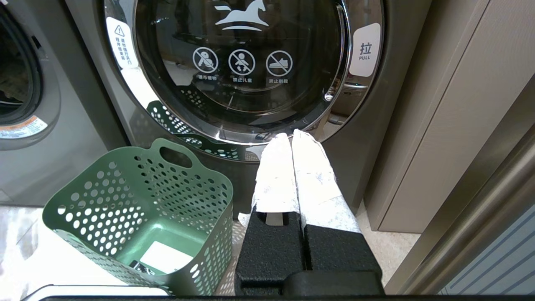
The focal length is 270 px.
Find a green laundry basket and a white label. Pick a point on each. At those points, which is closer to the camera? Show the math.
Green laundry basket: pixel (142, 211), depth ≈ 86.2 cm
White label: pixel (366, 36), depth ≈ 48.6 cm
Compare the depths: 48.6 < 86.2
Closer to the camera: white label
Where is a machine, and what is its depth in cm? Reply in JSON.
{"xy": [227, 72], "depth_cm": 56.1}
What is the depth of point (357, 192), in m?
0.817
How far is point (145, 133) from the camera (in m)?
0.699
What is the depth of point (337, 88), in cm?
56.3
